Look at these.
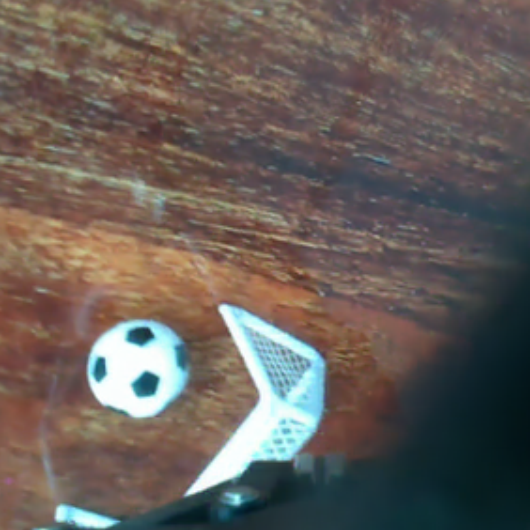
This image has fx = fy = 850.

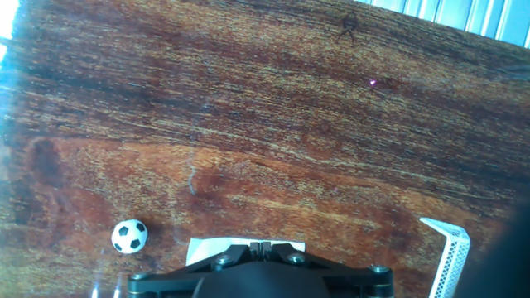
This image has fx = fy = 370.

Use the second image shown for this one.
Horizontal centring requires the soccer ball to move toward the right.
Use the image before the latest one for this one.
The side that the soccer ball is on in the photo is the left.
